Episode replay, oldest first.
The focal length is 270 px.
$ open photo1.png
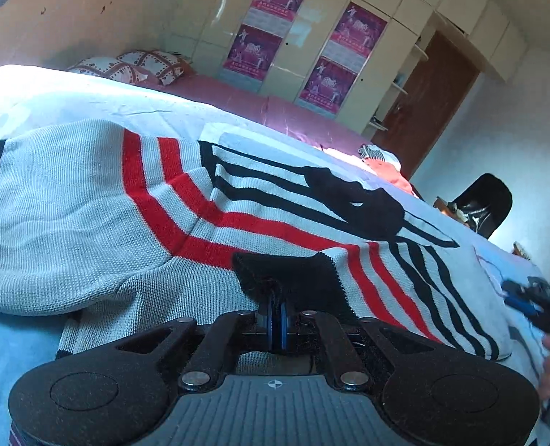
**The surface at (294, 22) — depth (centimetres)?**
185.9 cm.

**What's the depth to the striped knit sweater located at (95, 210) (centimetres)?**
13.5 cm.

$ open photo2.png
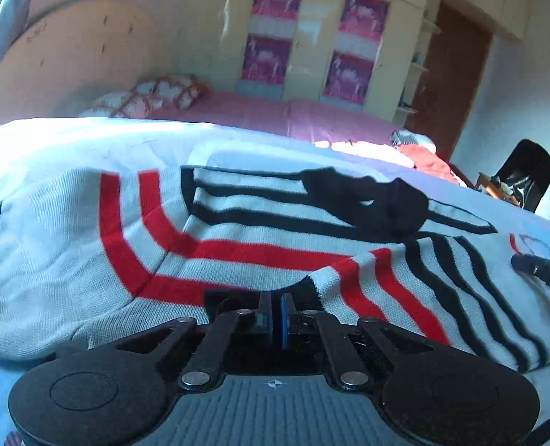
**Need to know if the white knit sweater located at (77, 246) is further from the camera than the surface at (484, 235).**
No.

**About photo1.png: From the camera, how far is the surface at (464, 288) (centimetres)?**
26.7 cm.

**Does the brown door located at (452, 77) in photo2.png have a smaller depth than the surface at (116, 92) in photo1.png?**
No.

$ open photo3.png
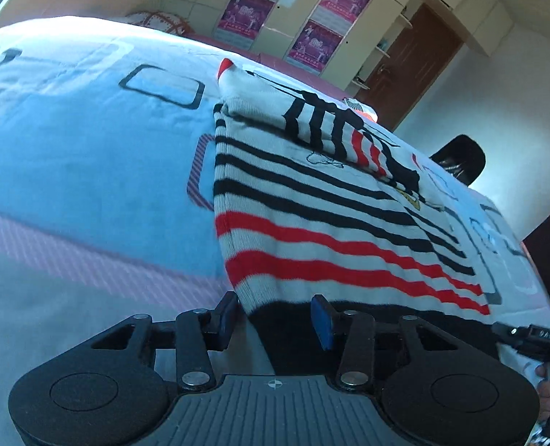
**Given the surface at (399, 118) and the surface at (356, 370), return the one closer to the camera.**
The surface at (356, 370).

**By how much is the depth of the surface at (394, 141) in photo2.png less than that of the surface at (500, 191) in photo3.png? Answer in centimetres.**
60.5 cm.

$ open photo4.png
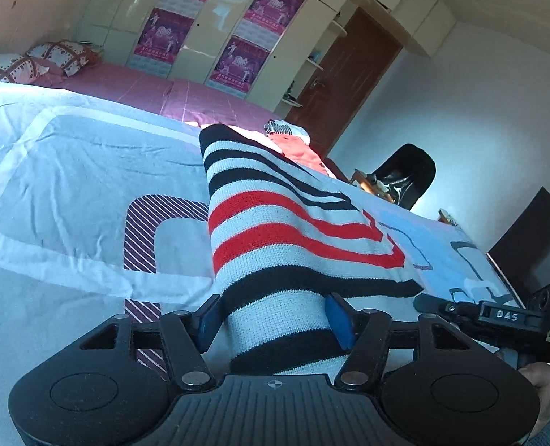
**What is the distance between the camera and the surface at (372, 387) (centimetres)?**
5.6 cm.

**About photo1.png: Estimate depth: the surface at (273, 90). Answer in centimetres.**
227.1 cm.

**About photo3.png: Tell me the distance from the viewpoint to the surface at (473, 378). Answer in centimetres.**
4.8 cm.

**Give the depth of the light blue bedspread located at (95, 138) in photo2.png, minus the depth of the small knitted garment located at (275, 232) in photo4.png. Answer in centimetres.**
10.0 cm.

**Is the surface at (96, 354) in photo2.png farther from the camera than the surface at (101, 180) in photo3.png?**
No.

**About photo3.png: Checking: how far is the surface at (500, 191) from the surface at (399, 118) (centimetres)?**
183.7 cm.

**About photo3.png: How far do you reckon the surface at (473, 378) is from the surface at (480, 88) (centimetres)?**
362.7 cm.

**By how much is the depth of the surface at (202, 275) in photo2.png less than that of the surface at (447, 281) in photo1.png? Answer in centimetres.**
10.6 cm.

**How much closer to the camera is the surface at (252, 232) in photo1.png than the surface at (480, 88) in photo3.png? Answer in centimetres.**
204.6 cm.

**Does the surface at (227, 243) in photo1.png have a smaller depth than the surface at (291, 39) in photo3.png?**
Yes.

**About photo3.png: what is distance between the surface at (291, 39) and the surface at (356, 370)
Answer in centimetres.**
277.1 cm.

